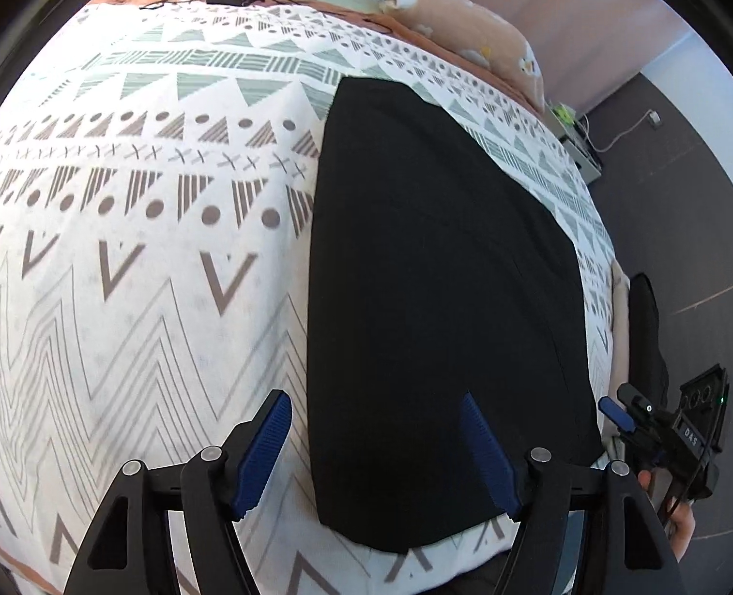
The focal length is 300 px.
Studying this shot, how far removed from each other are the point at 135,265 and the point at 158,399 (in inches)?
3.39

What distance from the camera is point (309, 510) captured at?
0.441 feet

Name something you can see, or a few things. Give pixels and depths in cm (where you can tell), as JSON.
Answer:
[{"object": "dark floor", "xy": [685, 222]}, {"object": "patterned bedspread", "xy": [130, 268], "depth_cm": 14.6}, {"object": "black garment", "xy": [445, 294]}]

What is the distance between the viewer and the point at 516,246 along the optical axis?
27.1 centimetres

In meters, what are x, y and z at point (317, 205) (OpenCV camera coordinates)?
(-0.034, -0.064, 0.198)

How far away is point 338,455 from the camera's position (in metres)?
0.139

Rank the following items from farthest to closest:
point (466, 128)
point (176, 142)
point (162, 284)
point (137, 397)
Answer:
point (466, 128) → point (176, 142) → point (162, 284) → point (137, 397)

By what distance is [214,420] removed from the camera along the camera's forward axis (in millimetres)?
136

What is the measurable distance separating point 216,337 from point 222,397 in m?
0.034

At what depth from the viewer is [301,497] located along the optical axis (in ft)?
0.447

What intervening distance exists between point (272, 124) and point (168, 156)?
10.3 centimetres

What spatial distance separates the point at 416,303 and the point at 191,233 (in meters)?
0.157

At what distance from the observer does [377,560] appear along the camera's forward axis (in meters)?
0.133

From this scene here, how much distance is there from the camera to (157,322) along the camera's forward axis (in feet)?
0.472

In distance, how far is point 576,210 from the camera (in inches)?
19.56

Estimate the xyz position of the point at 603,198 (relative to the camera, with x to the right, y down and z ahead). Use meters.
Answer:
(1.302, -0.575, 1.180)

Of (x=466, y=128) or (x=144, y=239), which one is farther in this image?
(x=466, y=128)

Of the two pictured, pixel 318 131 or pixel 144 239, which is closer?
pixel 144 239
